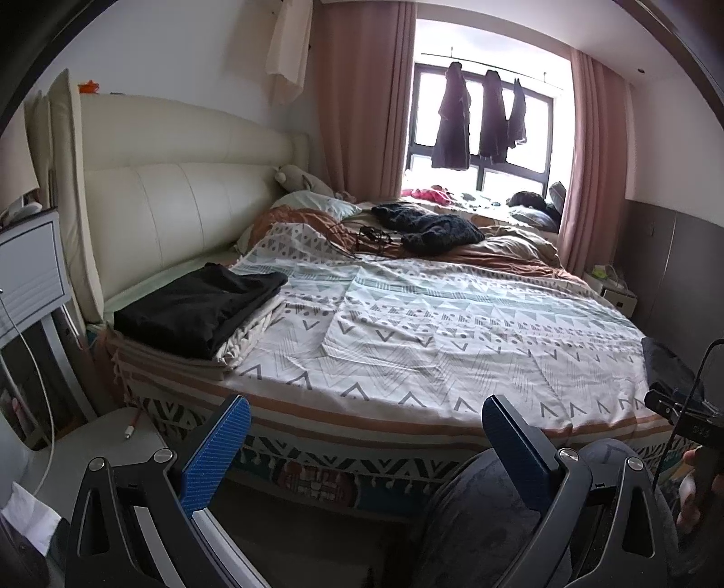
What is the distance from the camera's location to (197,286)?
502 mm

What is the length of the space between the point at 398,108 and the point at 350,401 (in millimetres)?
1877

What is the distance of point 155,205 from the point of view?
0.631 meters

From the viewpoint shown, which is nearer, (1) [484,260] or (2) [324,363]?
(2) [324,363]

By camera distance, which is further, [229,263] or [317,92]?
[317,92]

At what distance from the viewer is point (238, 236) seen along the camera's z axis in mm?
1143

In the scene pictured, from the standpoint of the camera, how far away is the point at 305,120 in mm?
1641

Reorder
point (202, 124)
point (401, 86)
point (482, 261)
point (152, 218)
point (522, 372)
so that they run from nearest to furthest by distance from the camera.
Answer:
point (522, 372), point (152, 218), point (202, 124), point (482, 261), point (401, 86)

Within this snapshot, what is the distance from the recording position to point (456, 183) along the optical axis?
249.2 centimetres

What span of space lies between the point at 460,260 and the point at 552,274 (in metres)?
0.504

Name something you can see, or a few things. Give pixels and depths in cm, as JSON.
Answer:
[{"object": "headboard", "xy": [172, 199], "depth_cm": 69.7}]

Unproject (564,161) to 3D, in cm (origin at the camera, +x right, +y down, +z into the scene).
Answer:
(206.3, -157.2, 196.7)

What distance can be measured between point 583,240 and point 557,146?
141.5cm

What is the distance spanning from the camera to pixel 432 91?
6.959ft

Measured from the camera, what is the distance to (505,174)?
7.724ft

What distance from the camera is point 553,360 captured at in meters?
0.511

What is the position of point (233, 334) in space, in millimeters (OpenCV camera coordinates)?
(-223, 35, 435)

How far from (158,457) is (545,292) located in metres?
1.211
